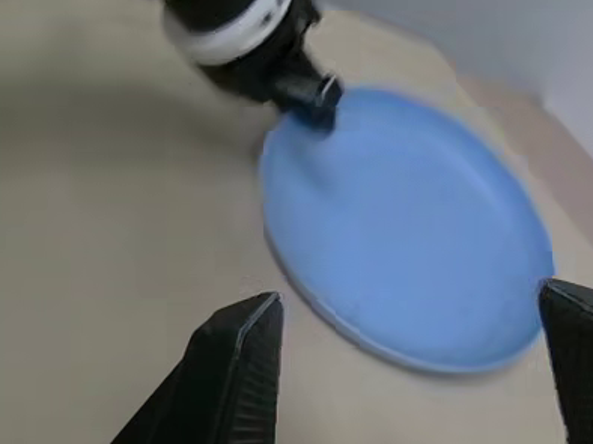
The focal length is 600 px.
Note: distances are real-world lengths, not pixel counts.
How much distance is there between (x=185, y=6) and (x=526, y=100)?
63.8 centimetres

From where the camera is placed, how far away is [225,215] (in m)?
0.31

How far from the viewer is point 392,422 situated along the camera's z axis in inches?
10.27

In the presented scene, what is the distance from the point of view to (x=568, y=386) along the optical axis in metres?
0.08

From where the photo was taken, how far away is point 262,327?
0.282ft

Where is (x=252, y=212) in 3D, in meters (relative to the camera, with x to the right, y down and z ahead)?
(-0.023, -0.004, 0.325)

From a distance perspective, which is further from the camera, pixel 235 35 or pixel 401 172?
pixel 401 172

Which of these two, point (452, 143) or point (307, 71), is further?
point (452, 143)

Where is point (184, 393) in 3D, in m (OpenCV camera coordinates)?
(-0.013, 0.020, 0.069)

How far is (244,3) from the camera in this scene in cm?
27.1

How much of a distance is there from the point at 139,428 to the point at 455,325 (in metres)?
0.28

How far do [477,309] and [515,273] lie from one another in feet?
0.18

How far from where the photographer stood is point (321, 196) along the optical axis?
35.3 centimetres

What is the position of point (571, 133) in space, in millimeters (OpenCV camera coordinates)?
(348, -113, 736)

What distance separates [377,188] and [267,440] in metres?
0.32

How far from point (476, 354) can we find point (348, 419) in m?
0.10

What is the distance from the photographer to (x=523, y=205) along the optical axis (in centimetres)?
42.7

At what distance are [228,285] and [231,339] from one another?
8.06 inches

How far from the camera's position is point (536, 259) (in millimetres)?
394

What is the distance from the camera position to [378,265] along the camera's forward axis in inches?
13.20
